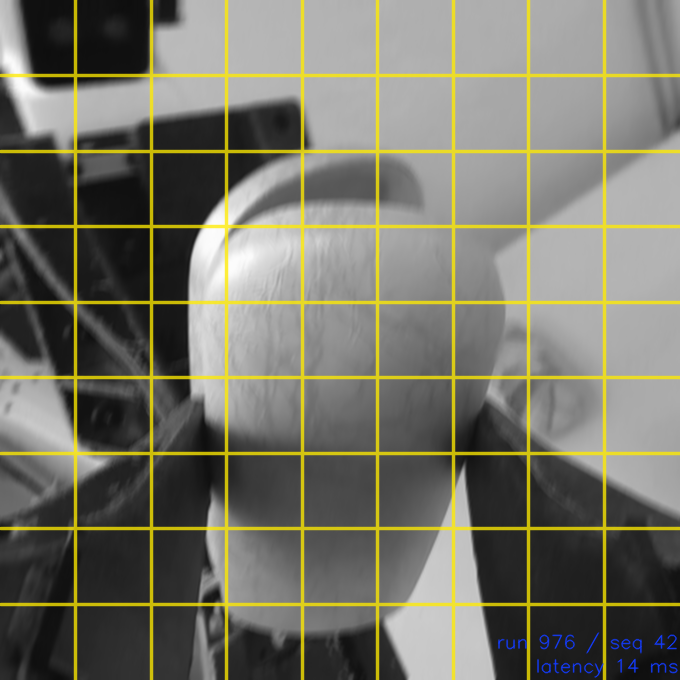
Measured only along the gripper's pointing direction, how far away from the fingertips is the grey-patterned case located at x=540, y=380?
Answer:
~243 millimetres.
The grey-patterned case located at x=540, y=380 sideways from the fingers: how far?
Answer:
Right by 177 millimetres.
